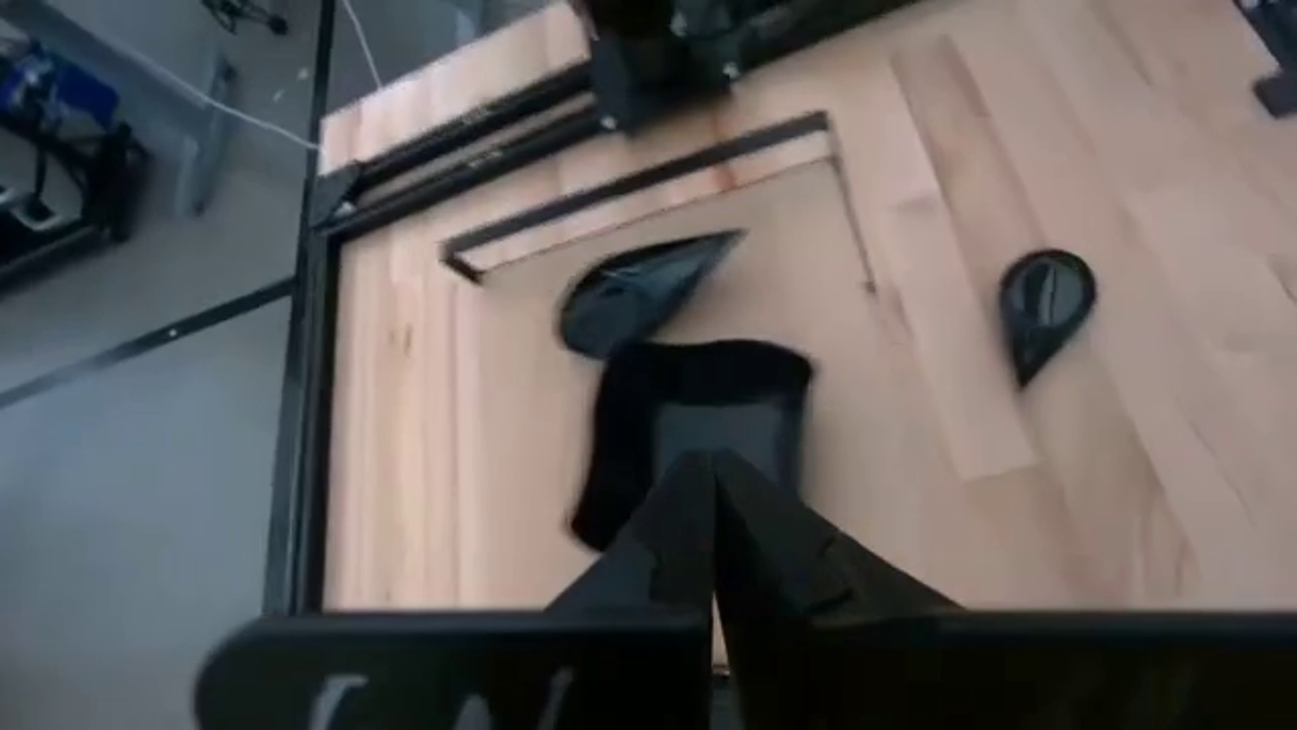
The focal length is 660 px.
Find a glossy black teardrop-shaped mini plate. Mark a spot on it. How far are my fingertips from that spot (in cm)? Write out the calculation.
Where the fingertips would meet: at (714, 486), depth ~ 11.0 cm
Glossy black teardrop-shaped mini plate: at (1046, 284), depth ~ 38.1 cm
Ahead = object depth - fingertip depth = 38.1 - 11.0 = 27.1 cm
Right of the fingertips ~ 22.0 cm
Down from the fingertips ~ -7.0 cm
Total distance = sqrt(ahead**2 + right**2 + down**2) = sqrt(27.1**2 + 22.0**2 + (-7.0)**2) = 35.6 cm
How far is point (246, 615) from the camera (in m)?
1.663
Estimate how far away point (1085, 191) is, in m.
0.405
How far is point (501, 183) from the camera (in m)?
0.598
